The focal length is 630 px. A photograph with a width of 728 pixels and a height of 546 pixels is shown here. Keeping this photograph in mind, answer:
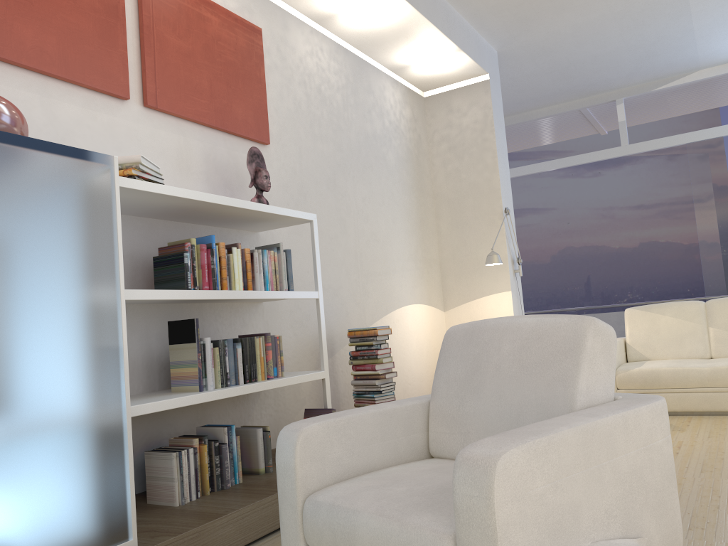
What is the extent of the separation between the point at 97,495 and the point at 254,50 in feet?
9.83

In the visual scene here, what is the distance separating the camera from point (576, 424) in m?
1.60

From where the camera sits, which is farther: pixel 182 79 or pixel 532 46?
pixel 532 46

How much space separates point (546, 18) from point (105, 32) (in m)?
4.25

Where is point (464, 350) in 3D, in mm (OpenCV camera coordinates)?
(361, 279, 2263)

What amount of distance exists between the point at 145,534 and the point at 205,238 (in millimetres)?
1371

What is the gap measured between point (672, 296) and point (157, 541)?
43.4 ft

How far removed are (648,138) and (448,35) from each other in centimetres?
1041

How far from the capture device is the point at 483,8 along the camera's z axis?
18.3ft

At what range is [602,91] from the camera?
8008 millimetres

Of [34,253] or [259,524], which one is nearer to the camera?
[34,253]

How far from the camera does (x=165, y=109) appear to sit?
3.39 m

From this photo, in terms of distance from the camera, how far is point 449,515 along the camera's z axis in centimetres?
158

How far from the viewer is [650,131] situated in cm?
1407

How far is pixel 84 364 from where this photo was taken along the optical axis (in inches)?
82.5

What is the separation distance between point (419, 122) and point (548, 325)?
15.3 ft

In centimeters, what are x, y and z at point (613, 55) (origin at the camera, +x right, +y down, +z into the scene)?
(273, -238, 689)

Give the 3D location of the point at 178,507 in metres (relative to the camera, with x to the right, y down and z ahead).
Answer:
(-0.79, 1.00, 2.69)

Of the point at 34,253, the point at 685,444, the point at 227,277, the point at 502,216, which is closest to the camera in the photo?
the point at 34,253

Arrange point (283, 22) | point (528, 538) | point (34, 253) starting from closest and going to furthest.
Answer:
point (528, 538)
point (34, 253)
point (283, 22)

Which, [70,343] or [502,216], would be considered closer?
[70,343]

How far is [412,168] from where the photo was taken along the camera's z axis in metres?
6.11

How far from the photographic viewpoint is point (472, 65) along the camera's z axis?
597 centimetres
